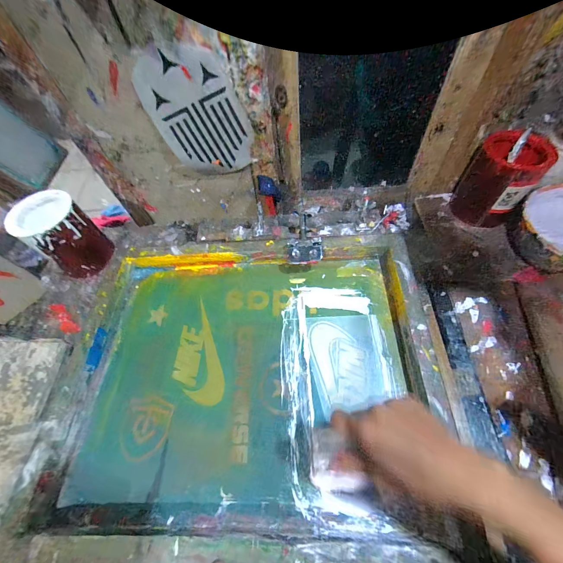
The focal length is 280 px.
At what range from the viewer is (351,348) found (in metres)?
0.46

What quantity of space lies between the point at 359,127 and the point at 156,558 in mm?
865

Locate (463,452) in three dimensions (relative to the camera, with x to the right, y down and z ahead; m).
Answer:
(0.164, 0.154, 0.249)

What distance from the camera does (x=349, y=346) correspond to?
1.510ft

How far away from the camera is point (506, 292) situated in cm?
48.4

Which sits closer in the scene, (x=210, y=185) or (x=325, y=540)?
(x=325, y=540)

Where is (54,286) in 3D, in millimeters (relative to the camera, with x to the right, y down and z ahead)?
(-478, 10, 583)

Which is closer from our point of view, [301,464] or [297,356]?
[301,464]

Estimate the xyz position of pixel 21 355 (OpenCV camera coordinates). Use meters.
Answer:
(-0.413, 0.117, 0.441)

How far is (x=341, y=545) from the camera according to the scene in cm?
30.3

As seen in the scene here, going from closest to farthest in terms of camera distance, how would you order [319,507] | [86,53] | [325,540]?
1. [325,540]
2. [319,507]
3. [86,53]

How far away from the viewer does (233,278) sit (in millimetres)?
550

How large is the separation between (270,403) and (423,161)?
661 millimetres

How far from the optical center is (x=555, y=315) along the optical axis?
0.44 meters

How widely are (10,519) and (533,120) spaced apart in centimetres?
97.8

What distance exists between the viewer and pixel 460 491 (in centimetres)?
22.9

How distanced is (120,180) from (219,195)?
21.8 centimetres

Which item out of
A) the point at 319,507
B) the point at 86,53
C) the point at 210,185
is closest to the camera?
the point at 319,507

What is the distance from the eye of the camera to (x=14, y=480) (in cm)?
36.4

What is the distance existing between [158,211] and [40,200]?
233mm

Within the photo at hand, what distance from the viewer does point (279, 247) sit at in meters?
0.53

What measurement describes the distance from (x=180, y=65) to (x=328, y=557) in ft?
2.24

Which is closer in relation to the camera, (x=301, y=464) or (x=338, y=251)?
(x=301, y=464)
